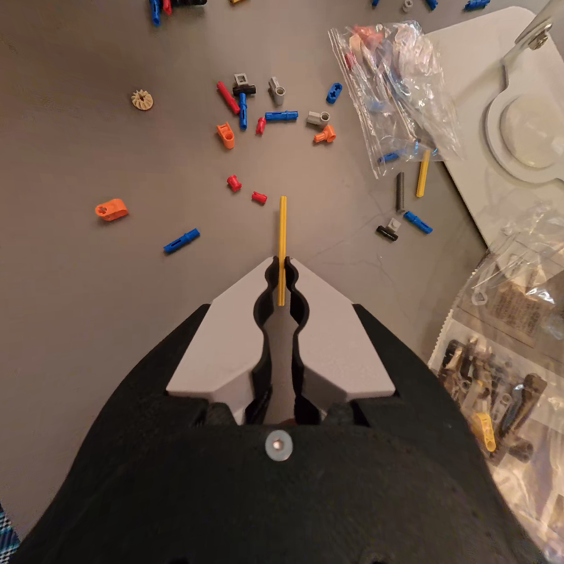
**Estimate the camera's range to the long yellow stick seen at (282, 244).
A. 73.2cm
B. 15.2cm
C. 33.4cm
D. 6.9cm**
B

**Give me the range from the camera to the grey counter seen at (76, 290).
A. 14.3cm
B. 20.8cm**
A

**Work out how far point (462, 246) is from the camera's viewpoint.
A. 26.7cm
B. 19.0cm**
B

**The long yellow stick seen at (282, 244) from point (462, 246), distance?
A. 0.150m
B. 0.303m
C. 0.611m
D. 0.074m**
A

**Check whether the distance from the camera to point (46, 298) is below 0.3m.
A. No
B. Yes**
B

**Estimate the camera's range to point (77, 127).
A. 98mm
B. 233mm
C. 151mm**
C

